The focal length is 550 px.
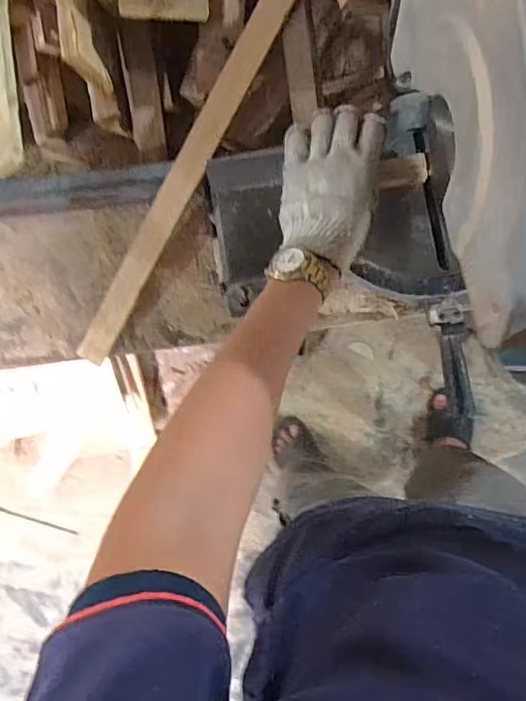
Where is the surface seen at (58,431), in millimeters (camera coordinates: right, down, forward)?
(-475, 189, 1313)

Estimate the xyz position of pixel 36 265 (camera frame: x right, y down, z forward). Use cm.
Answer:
(-25.4, -9.6, 62.9)

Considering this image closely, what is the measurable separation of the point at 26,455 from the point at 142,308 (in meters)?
0.872

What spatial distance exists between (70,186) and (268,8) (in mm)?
261

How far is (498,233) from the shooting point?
35.9 centimetres

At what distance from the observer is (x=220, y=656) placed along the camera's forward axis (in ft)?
0.870

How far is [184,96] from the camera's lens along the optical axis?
594 millimetres

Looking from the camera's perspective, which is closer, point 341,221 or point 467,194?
point 467,194

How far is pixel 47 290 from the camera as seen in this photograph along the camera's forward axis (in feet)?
2.067

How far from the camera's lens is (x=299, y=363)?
130.6 cm

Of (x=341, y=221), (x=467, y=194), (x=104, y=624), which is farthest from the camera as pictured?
(x=341, y=221)

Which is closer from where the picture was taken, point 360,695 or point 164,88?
point 360,695

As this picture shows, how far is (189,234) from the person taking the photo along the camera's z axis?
63.2 cm

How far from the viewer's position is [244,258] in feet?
1.908

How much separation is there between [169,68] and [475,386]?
3.268ft

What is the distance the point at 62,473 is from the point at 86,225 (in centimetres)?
90.5

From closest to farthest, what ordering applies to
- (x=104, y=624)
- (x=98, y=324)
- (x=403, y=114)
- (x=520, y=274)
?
(x=104, y=624)
(x=520, y=274)
(x=403, y=114)
(x=98, y=324)

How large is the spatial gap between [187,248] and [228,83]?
181 mm

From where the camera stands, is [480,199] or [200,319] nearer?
[480,199]

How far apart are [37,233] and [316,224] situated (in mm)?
339

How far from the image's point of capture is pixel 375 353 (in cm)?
135.5

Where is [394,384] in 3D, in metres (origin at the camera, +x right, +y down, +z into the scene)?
(0.319, 0.082, 1.336)

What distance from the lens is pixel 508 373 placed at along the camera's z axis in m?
1.260
